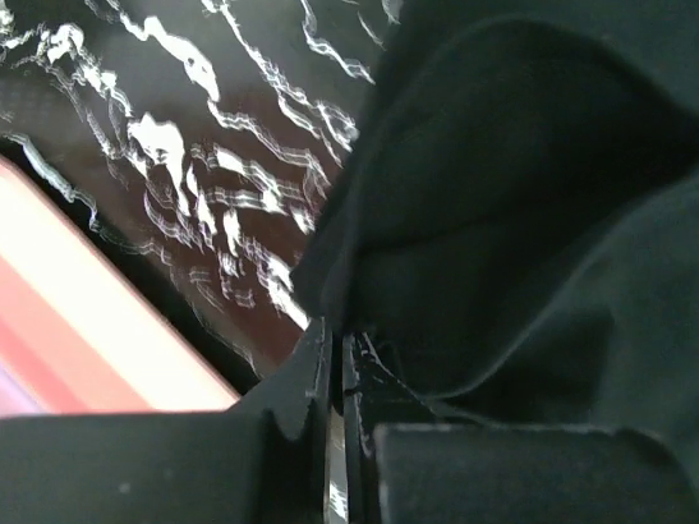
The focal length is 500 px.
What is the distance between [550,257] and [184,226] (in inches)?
8.21

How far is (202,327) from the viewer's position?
0.334m

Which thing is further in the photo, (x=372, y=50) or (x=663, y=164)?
(x=372, y=50)

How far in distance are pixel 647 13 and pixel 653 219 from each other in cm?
7.3

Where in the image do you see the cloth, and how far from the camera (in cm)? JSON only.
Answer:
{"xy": [550, 215], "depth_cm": 20.2}

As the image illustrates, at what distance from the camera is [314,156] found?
24.6 centimetres

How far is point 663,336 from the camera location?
0.214 metres

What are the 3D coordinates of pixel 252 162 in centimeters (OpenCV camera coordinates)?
(-5.1, -5.2, 26.3)

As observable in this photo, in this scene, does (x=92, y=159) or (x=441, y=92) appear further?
(x=92, y=159)

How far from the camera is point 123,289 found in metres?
0.328

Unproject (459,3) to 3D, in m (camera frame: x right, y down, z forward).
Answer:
(0.041, -0.096, 0.185)

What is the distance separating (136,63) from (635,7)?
0.234 meters

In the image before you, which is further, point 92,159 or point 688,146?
point 92,159

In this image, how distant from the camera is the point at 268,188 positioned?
10.45 inches

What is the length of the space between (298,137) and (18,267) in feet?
0.782

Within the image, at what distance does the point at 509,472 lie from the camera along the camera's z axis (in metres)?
0.035

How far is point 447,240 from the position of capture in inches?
8.11

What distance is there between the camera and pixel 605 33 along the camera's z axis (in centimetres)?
17.3
